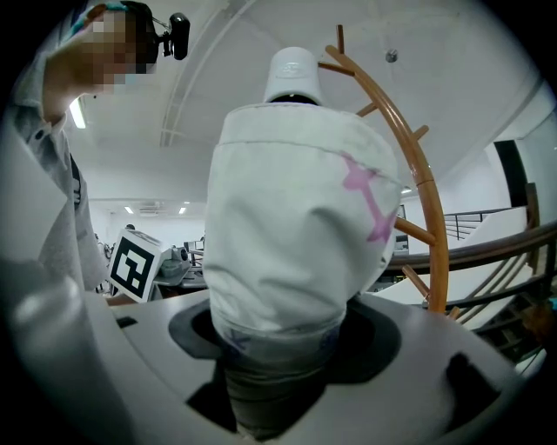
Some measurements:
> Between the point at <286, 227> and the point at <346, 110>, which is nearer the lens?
The point at <286, 227>
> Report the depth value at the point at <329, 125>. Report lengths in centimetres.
~4.5 cm
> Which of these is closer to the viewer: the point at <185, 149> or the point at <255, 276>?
The point at <255, 276>
